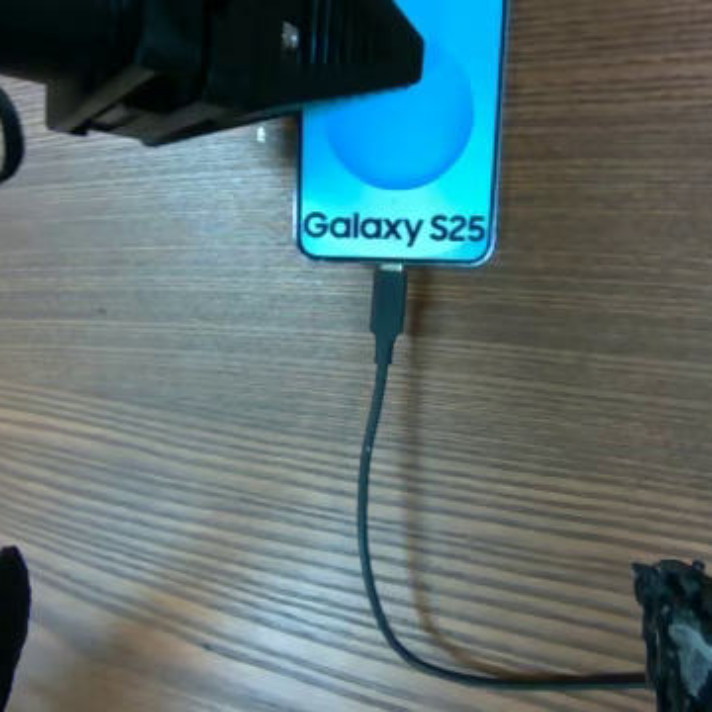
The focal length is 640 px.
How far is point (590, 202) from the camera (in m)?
0.216
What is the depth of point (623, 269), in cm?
21.4
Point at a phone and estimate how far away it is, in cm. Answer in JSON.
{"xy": [398, 147], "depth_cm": 22.9}
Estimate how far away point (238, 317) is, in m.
0.278
